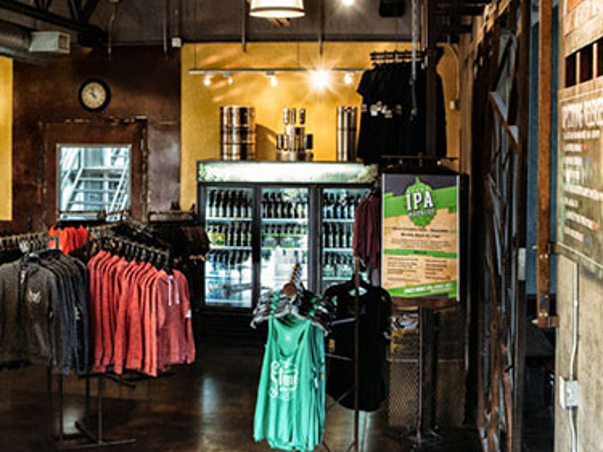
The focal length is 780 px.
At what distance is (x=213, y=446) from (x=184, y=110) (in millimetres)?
4865

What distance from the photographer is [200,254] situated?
8.45 meters

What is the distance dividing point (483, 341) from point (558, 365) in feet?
8.35

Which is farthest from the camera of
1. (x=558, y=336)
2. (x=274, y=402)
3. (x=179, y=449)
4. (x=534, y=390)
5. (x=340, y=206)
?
(x=340, y=206)

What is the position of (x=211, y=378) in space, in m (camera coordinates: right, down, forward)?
(-0.81, 1.41, 7.59)

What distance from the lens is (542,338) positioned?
6.00 m

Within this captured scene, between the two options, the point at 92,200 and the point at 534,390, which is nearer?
the point at 534,390

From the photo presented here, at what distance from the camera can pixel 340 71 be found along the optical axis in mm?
8998

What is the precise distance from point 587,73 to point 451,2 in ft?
8.87

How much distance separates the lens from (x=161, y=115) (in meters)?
9.69

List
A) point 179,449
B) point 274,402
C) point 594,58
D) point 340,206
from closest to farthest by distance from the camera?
point 594,58 < point 274,402 < point 179,449 < point 340,206

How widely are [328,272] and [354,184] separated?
1.05 meters

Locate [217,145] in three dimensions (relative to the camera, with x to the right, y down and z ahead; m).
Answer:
(-0.98, -0.97, 9.49)

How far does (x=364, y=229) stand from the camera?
21.0 ft

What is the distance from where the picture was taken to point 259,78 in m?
9.37

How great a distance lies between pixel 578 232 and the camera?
245 cm

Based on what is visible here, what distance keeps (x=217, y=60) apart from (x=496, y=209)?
563cm

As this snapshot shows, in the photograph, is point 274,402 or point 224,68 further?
point 224,68

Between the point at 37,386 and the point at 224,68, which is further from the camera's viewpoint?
the point at 224,68

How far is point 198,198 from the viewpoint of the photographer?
9011mm

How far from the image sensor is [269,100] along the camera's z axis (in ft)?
30.7

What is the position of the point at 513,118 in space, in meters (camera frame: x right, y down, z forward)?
(1.12, -0.57, 3.99)

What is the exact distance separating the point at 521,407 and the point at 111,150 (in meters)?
7.20
